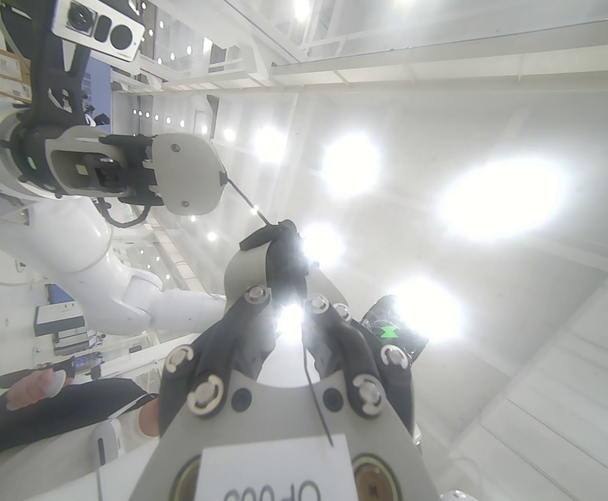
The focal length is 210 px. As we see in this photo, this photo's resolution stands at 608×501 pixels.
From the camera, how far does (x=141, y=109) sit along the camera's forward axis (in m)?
6.213

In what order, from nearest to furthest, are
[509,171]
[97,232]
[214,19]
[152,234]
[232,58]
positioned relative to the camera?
[97,232], [509,171], [214,19], [232,58], [152,234]

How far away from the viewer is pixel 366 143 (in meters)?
4.307

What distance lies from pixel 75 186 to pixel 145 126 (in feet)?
26.981

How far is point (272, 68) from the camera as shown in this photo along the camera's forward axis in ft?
15.894

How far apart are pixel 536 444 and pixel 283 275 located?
722.7cm

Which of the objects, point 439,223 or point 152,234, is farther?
point 152,234

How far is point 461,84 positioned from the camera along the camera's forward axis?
3588 mm

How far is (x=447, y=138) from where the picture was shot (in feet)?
12.426

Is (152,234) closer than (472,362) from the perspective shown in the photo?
No

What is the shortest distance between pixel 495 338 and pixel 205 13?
832.9 centimetres

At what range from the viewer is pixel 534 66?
115.41 inches

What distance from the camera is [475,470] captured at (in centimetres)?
445.4

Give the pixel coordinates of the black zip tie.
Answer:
[246,199]

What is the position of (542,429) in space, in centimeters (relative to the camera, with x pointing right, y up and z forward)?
(478.6, -344.5, 404.1)

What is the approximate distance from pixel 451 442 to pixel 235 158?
8233mm

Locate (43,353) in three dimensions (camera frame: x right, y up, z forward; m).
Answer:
(-5.518, -2.326, 4.700)

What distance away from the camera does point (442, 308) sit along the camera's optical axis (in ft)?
14.286
